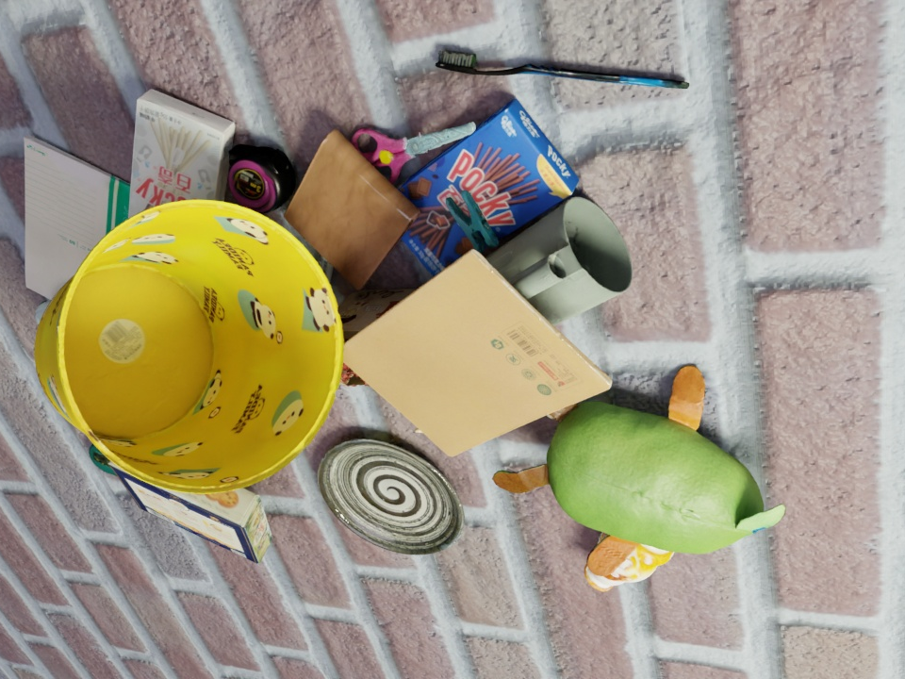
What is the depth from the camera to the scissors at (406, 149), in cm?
70.3
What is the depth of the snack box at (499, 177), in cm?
71.4
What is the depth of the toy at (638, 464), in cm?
78.6
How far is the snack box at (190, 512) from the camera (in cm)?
106.3
